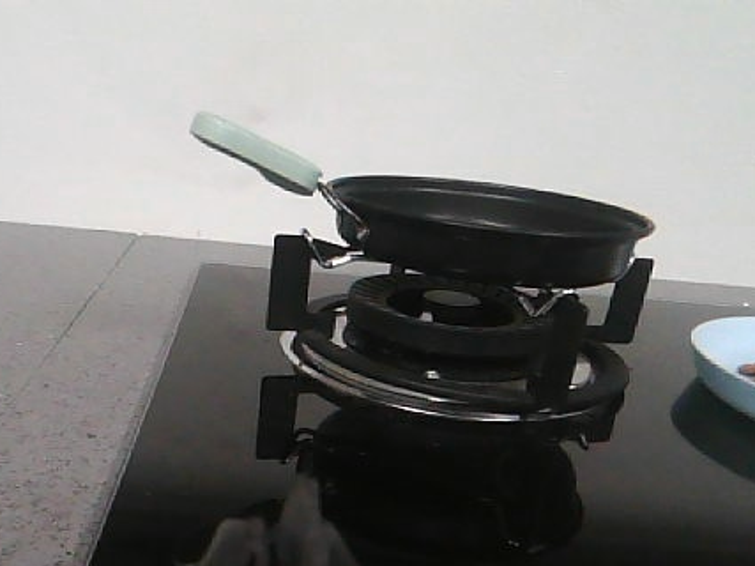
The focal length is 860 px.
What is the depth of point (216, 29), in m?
0.672
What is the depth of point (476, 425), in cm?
39.0
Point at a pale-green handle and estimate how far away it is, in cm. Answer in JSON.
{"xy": [287, 168], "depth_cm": 38.7}
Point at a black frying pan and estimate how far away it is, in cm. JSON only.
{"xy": [451, 229], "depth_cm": 37.2}
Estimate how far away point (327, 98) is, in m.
0.691
